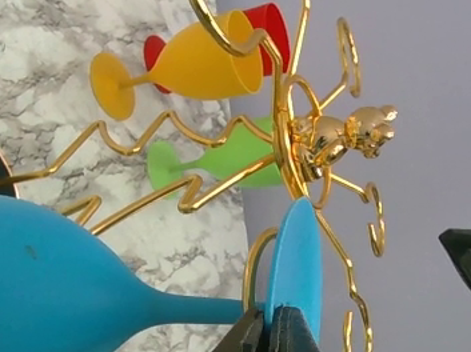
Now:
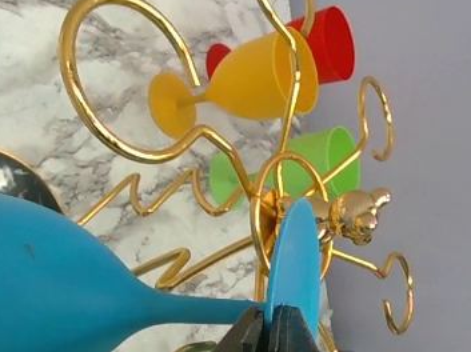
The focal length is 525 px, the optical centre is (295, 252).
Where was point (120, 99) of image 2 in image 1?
[63, 70]
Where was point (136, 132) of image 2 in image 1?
[78, 106]
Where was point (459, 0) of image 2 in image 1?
[376, 18]
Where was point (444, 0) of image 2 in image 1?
[363, 17]
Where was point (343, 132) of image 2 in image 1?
hidden
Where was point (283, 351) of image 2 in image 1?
on the gripper
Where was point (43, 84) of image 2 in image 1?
out of view
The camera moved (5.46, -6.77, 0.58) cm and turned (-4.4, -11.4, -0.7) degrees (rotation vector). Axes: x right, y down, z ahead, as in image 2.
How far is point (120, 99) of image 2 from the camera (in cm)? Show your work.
Match in image 1: (63, 70)
Lens distortion: small
Corrected for the turn = (63, 70) rotated by (4.4, 11.4, 0.7) degrees = (177, 35)
Disparity in y = 35 − 99 = -64 px
Pixels from centre = 35 − 252 = -217 px
Depth = (focal length × move down − pixels from centre × move ahead) / disparity = (525 × (-6.77) − (-217) × 0.58) / (-64) = (-3554.25 − (-125.86)) / (-64) = -3428.39 / (-64) = 53.6 cm
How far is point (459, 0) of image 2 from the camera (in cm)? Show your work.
Match in image 1: (376, 18)
Lens distortion: small
Corrected for the turn = (376, 18) rotated by (4.4, 11.4, 0.7) degrees = (497, -45)
Disparity in y = -45 − 0 = -45 px
Pixels from centre = -45 − 252 = -297 px
Depth = (focal length × move down − pixels from centre × move ahead) / disparity = (525 × (-6.77) − (-297) × 0.58) / (-45) = (-3554.25 − (-172.26)) / (-45) = -3381.99 / (-45) = 75.2 cm
